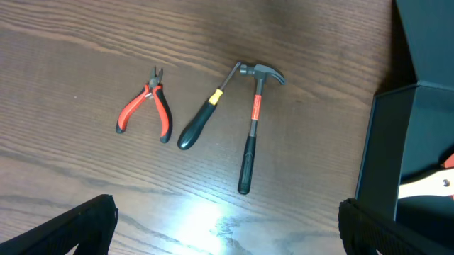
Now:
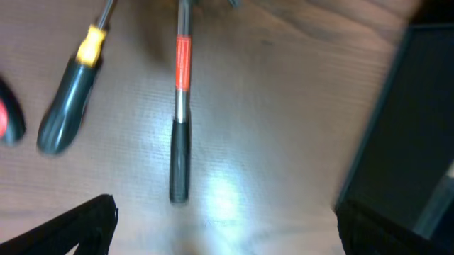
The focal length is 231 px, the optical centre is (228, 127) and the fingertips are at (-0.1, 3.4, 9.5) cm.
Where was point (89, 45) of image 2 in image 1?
[215, 96]
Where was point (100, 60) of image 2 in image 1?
[216, 104]
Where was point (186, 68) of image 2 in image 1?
[258, 109]
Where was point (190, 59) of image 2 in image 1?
[260, 105]
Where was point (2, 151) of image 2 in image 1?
[160, 144]
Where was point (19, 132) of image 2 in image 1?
[169, 136]
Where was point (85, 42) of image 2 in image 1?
[214, 95]
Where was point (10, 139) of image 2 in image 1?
[164, 138]
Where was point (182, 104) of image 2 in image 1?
[253, 126]
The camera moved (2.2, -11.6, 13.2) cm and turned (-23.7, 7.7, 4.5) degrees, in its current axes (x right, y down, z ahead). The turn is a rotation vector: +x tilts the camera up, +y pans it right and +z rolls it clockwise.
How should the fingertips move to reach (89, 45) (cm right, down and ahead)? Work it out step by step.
Match in image 1: (215, 96)
Lens distortion: small
Corrected for the turn = (215, 96) rotated by (23.7, -7.7, -4.5) degrees = (171, -13)
Shift in x = 171 - 89 = 82 px
Pixels from centre = 171 - 228 = -57 px
Depth = (focal length * move right - pixels from centre * move ahead) / shift = (231 * 2.2 - (-57) * 13.2) / 82 = (508.2 - (-752.4)) / 82 = 1260.6 / 82 = 15.4 cm
Right of the camera = (x - centre x) * depth / focal length = (89 - 228) * 15.4 / 231 = -9.3 cm
Down from the camera = (y - centre y) * depth / focal length = (45 - 127) * 15.4 / 231 = -5.5 cm
From the fingertips = (right, down, depth) - fingertips = (-9.3, -5.5, 15.4) - (-0.1, 3.4, 9.5) = (-9.2, -8.9, 5.9) cm
Between the fingers? no
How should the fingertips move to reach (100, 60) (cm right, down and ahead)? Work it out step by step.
Match in image 1: (216, 104)
Lens distortion: small
Corrected for the turn = (216, 104) rotated by (23.7, -7.7, -4.5) degrees = (174, -2)
Shift in x = 174 - 100 = 74 px
Pixels from centre = 174 - 228 = -54 px
Depth = (focal length * move right - pixels from centre * move ahead) / shift = (231 * 2.2 - (-54) * 13.2) / 74 = (508.2 - (-712.8)) / 74 = 1221 / 74 = 16.5 cm
Right of the camera = (x - centre x) * depth / focal length = (100 - 228) * 16.5 / 231 = -9.1 cm
Down from the camera = (y - centre y) * depth / focal length = (60 - 127) * 16.5 / 231 = -4.8 cm
From the fingertips = (right, down, depth) - fingertips = (-9.1, -4.8, 16.5) - (-0.1, 3.4, 9.5) = (-9.0, -8.2, 7.0) cm
Between the fingers? no
